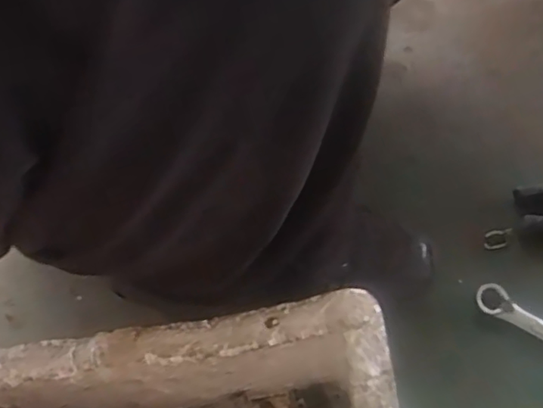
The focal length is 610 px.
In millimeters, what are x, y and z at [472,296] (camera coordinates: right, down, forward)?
(170, 78, 496)

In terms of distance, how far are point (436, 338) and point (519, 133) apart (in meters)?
0.225

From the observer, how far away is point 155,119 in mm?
140

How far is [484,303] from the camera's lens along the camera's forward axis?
0.490 m

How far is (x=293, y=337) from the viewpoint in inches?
13.74

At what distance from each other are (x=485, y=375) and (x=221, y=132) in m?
0.389

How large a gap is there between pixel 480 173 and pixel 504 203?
0.121 feet

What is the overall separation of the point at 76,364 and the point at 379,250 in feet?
0.806

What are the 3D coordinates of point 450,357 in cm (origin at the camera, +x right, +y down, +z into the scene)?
(14.4, 12.3, 47.0)

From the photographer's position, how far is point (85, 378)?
1.205ft

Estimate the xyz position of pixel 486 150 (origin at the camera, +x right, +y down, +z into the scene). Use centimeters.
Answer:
(20.5, -5.0, 56.4)

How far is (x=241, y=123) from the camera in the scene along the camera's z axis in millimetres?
152

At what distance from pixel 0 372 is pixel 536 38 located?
585mm

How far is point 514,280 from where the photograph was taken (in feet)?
1.638

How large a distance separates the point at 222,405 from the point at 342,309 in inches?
5.50

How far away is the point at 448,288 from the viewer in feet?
1.626

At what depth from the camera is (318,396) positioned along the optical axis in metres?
0.441

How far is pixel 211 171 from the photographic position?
16.8cm
